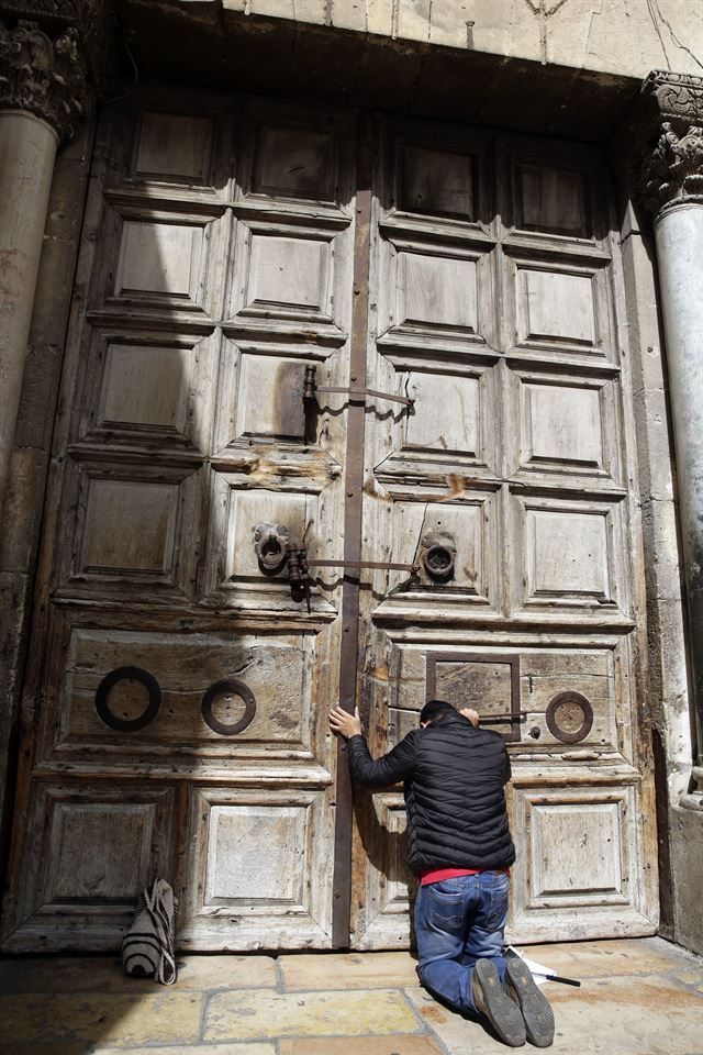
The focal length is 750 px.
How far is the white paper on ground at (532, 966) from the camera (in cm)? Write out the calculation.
Opposite edges: (506, 947), (555, 975)
Real size ≈ 23.5 cm
Size in the image = √((555 − 506)² + (975 − 947)²) = 56 px
Distance = focal length × real size ÷ size in the image = 750 × 23.5 ÷ 56 = 314.7 cm
